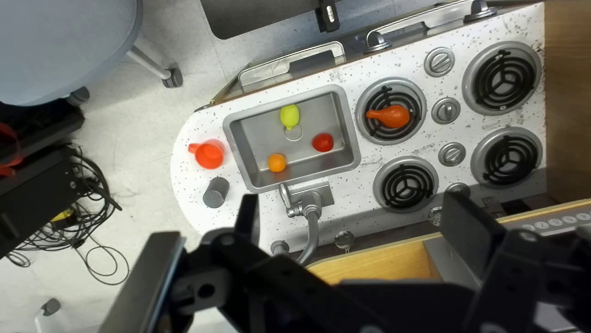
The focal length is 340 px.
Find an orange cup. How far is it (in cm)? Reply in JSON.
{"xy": [208, 151], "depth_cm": 65.2}
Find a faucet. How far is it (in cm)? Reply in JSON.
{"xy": [306, 208], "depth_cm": 66.7}
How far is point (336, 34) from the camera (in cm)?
112.4
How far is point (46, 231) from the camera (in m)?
1.50
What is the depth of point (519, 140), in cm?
66.3
